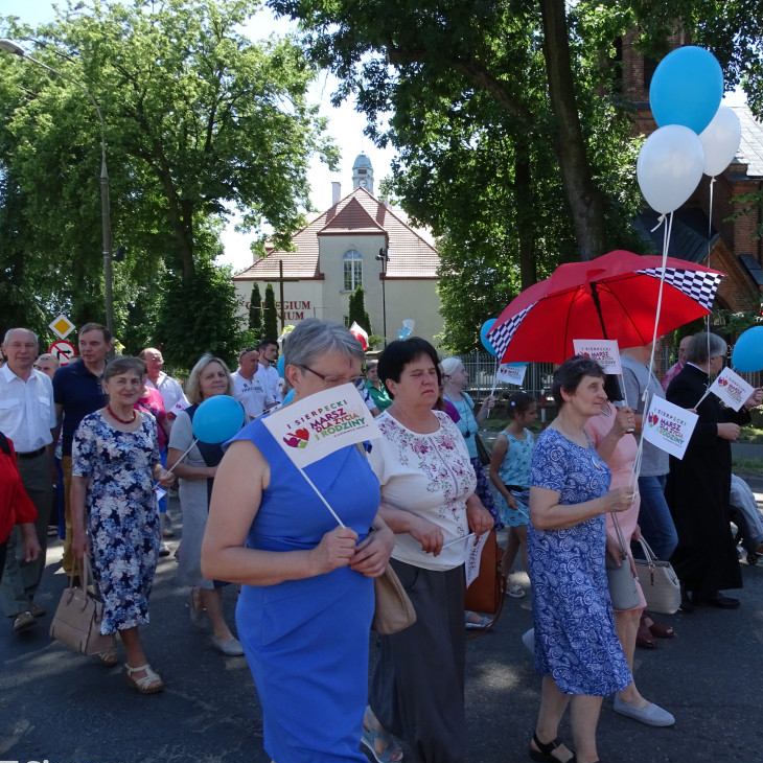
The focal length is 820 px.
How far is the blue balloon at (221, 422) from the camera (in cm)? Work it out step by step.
Endpoints: (192, 420), (245, 421)
Physical size ~ 30.3 cm
Size in the image = sqrt((245 - 192)**2 + (421 - 420)**2) = 53 px
Distance from the camera = focal length * physical size / size in the image = 820 * 30.3 / 53 = 468.8 cm
